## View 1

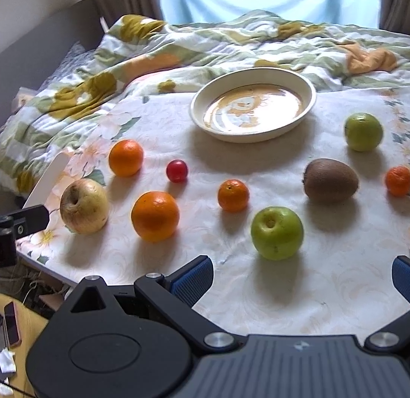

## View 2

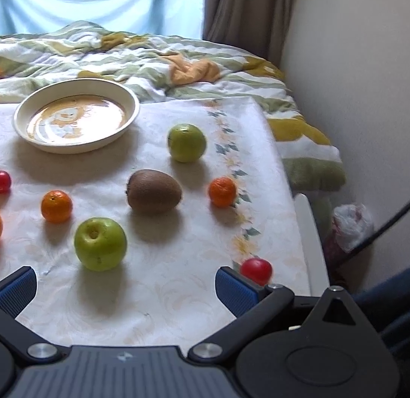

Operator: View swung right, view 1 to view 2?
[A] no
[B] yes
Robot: [B] yes
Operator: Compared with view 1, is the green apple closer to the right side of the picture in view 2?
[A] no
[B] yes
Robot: [A] no
